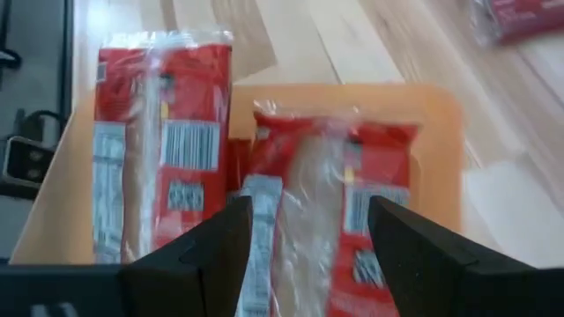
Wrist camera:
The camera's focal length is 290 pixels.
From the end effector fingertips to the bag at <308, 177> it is 2.0 inches.
